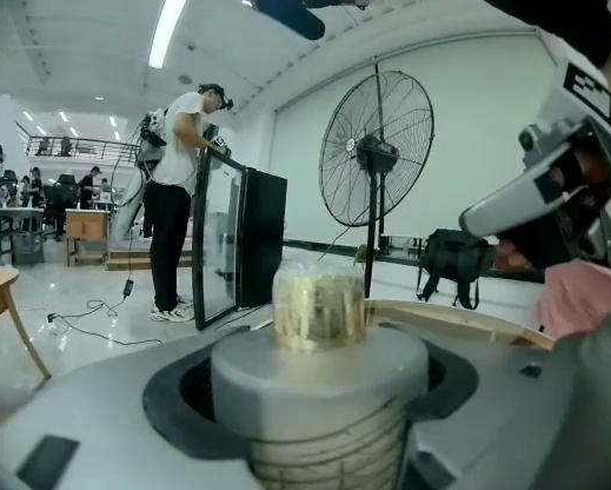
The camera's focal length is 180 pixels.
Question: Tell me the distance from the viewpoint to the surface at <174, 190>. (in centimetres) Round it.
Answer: approximately 89 cm

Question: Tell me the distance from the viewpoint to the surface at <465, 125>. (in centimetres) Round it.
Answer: approximately 92 cm

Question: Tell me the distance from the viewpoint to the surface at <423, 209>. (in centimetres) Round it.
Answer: approximately 126 cm

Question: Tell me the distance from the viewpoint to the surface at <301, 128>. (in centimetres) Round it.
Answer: approximately 211 cm

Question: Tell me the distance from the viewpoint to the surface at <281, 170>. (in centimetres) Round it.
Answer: approximately 240 cm

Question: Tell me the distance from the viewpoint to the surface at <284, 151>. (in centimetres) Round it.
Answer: approximately 237 cm

